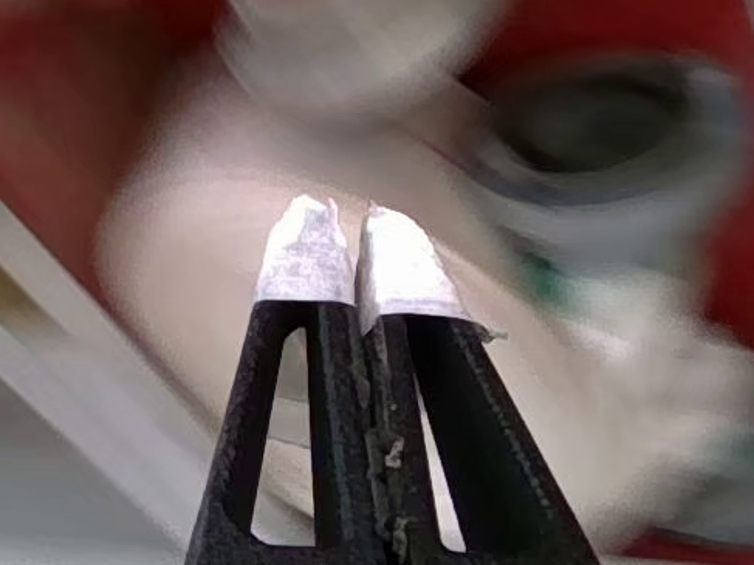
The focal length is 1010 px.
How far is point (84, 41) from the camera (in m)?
0.48
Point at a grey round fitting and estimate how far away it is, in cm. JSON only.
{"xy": [607, 171], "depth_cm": 38.2}
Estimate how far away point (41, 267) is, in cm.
43.5
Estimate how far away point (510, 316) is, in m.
0.40
